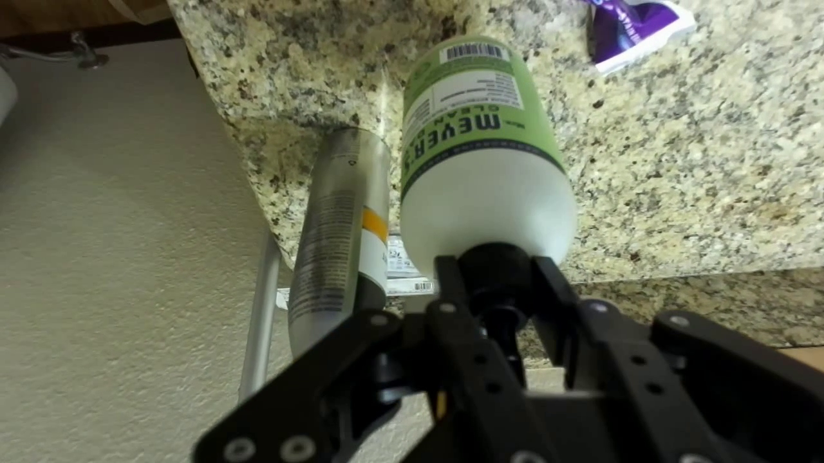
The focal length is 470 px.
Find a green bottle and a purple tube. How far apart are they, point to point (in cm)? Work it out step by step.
Green bottle: at (485, 180), depth ~ 16.2 cm
Purple tube: at (624, 32), depth ~ 25.6 cm
Difference across the image ~ 12.8 cm
Depth difference = 25.6 - 16.2 = 9.4 cm
Straight-line distance = sqrt(difference across the image**2 + depth difference**2) = sqrt(12.8**2 + 9.4**2) = 15.9 cm
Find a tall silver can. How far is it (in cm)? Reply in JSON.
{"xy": [335, 238], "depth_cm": 26.1}
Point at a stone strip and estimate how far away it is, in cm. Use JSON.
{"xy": [740, 302], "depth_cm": 41.5}
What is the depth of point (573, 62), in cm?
28.9
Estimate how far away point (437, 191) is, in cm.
16.7
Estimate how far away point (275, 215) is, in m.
0.39
